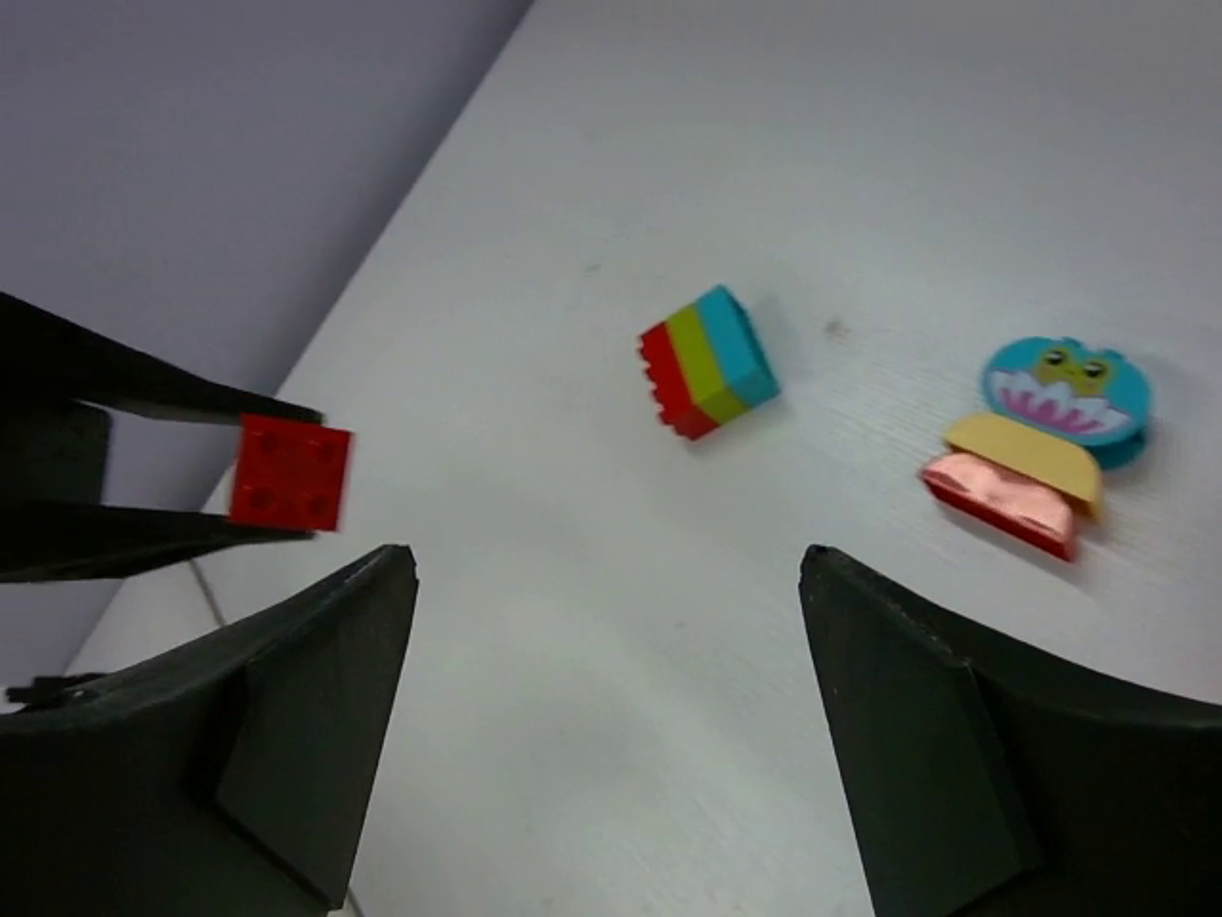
Moving straight at a fixed speed, which of the red lego at pixel (x=291, y=469) or the three-brick block at pixel (x=707, y=363) would take the camera more seconds to touch?
the three-brick block
If a robot cleared objects in order of distance from the camera, farthest first, would the three-brick block at pixel (x=707, y=363) be cleared before the red lego at pixel (x=291, y=469)?
yes
Which would need the smaller protective sleeve, the red lego at pixel (x=291, y=469) or the three-brick block at pixel (x=707, y=363)?
the red lego
Suppose the red lego at pixel (x=291, y=469) gets bumped rightward in the photo. Does that move it toward the centre?
yes
Would moving the gripper leftward in the image take it from the red lego at pixel (x=291, y=469) toward the three-brick block at pixel (x=707, y=363)?
no
Which of the red lego at pixel (x=291, y=469) or the three-brick block at pixel (x=707, y=363) would leave more free room in a box after being packed?
the red lego
